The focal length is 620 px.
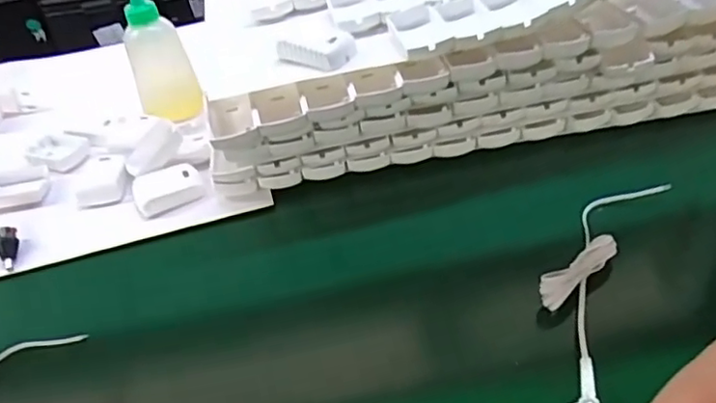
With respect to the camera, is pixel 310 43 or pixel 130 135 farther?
pixel 130 135

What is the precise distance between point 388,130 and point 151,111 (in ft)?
0.93

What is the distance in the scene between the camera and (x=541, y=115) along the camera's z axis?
55.4 cm

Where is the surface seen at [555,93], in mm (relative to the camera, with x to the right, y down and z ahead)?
(171, -94, 541)

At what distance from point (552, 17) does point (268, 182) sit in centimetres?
27.4

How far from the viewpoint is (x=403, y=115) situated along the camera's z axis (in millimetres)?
526

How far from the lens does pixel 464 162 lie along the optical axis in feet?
1.89

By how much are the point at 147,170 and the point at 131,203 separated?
3.5cm

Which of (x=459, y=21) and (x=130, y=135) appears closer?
(x=459, y=21)

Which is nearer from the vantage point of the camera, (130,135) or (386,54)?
(386,54)

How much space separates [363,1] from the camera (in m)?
0.57

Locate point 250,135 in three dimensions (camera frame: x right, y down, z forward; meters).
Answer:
(-0.084, -0.052, 0.487)

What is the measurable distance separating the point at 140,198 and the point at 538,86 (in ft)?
1.20

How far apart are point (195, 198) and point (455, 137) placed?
241mm

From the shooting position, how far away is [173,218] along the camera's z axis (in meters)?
0.56

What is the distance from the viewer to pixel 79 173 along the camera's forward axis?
594 mm

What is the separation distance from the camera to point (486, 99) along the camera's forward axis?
533 mm

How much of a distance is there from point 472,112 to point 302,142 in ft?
0.48

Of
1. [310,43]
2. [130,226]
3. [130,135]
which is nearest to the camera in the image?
[310,43]

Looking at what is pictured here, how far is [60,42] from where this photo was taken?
8.012ft

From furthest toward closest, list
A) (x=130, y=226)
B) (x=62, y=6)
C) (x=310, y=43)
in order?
1. (x=62, y=6)
2. (x=130, y=226)
3. (x=310, y=43)

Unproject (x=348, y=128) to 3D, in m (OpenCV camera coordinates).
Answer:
(-0.008, -0.062, 0.530)

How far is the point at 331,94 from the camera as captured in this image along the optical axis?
52.8 cm
